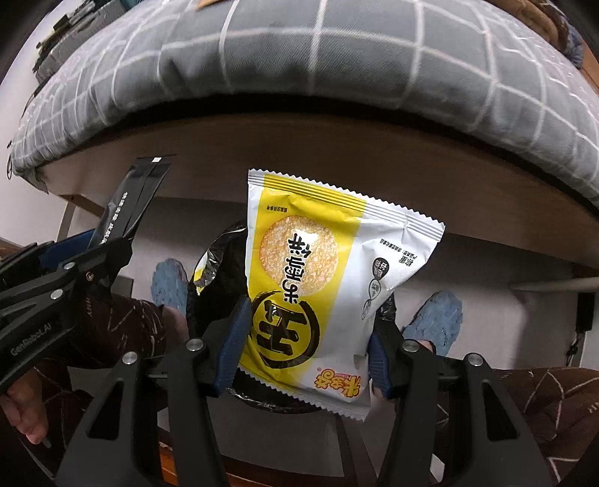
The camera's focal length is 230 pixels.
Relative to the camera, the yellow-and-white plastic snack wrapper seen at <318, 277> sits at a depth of 10.2 cm.
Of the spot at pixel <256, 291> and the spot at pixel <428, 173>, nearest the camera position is the spot at pixel <256, 291>.
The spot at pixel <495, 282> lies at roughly 48.4 cm from the camera.
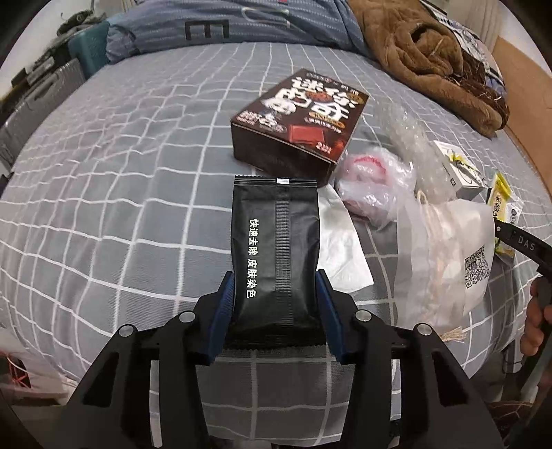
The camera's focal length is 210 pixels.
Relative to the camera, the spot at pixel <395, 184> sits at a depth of 13.2 cm.
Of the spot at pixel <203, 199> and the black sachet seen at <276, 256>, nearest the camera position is the black sachet seen at <276, 256>.
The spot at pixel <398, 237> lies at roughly 10.9 cm from the camera.
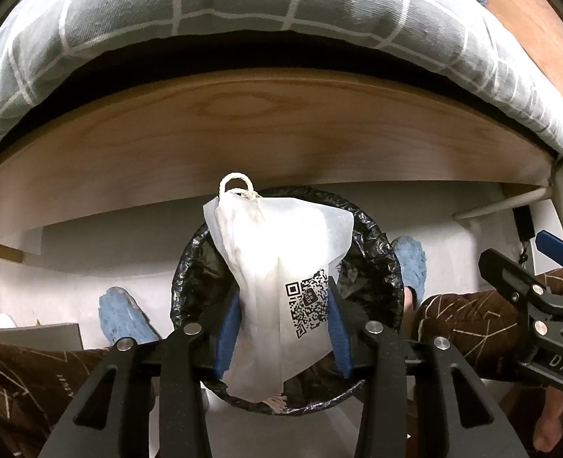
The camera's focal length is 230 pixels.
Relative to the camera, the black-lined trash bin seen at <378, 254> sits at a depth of 27.0 cm.
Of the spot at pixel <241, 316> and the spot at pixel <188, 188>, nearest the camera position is the spot at pixel <241, 316>.
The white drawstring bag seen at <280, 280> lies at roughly 9.5 cm from the camera.
